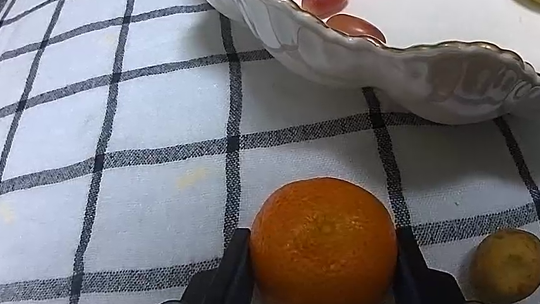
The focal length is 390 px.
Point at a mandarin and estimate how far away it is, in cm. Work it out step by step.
Location: (324, 235)
Opposite edges: (251, 263), (395, 239)
Apparent size = sqrt((395 - 251)**2 + (263 - 239)**2) = 146 px
Actual size ~ 4.0 cm
Depth = focal length * actual size / apparent size = 390 * 4.0 / 146 = 10.7 cm
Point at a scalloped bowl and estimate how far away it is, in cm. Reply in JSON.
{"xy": [468, 50], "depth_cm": 8.9}
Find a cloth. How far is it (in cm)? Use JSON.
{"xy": [106, 127], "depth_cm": 15.9}
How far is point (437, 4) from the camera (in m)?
0.210
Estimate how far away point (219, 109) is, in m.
0.168
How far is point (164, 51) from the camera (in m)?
0.190
